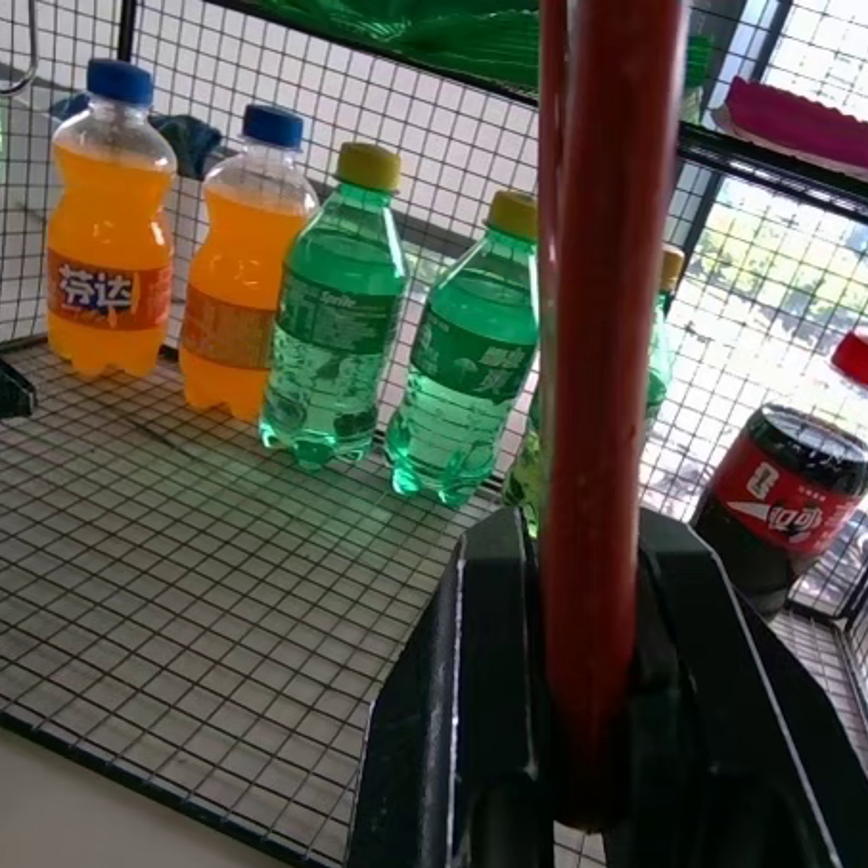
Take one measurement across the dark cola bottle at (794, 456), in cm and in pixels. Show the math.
Actual size ≈ 5.7 cm
Edge pixels: (748, 423), (857, 501)
Size in pixels = √((857 - 748)² + (501 - 423)²) = 134 px
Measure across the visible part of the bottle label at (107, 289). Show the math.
Actual size ≈ 3.1 cm
Edge pixels: (103, 326), (110, 269)
Size in pixels = √((110 - 103)² + (326 - 269)²) = 57 px
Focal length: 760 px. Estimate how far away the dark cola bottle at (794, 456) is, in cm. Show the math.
Distance = focal length · actual size / size in pixels = 760 · 5.7 / 134 = 32.3 cm
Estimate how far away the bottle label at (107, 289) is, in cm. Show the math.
Distance = focal length · actual size / size in pixels = 760 · 3.1 / 57 = 41.3 cm
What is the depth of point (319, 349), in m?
0.370
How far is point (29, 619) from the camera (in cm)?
25.8
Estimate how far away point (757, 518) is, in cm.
33.7
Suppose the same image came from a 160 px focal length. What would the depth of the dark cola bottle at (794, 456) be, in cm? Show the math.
Distance = focal length · actual size / size in pixels = 160 · 5.7 / 134 = 6.8 cm
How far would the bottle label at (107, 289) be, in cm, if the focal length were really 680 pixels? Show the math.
Distance = focal length · actual size / size in pixels = 680 · 3.1 / 57 = 37.0 cm
